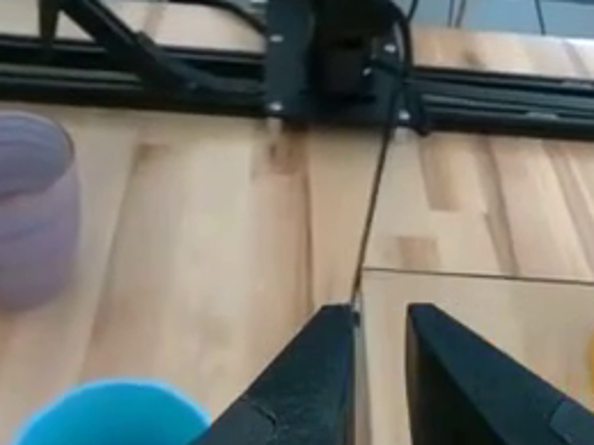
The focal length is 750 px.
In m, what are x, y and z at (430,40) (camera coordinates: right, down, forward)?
(0.137, -0.187, 0.756)

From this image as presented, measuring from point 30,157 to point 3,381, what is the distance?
0.13 meters

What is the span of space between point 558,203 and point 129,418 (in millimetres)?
398

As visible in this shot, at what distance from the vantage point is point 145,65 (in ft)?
1.99

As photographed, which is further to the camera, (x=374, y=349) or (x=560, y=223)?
(x=560, y=223)

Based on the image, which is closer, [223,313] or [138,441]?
[138,441]

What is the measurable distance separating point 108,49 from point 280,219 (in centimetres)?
19.8

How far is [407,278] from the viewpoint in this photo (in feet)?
1.50

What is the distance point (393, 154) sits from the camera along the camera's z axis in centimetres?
61.9

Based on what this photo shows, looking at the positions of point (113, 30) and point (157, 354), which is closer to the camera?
point (157, 354)

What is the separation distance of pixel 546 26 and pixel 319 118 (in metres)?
2.26

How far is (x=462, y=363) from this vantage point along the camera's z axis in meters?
0.08

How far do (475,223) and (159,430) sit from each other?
0.32 meters

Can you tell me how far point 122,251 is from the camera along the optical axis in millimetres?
514

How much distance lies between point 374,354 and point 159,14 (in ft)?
1.53

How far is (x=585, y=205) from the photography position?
59.6 centimetres

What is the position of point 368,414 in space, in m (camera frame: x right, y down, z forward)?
(0.038, 0.102, 0.397)

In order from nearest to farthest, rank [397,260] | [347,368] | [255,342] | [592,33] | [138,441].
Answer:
[347,368], [138,441], [255,342], [397,260], [592,33]

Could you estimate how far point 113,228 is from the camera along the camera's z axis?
0.53m

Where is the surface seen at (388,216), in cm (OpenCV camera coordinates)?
(7.0, -0.4, 56.3)

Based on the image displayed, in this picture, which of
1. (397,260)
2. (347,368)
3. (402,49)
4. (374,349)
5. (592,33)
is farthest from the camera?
(592,33)

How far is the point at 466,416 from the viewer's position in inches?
2.98

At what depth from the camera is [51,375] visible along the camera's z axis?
439mm
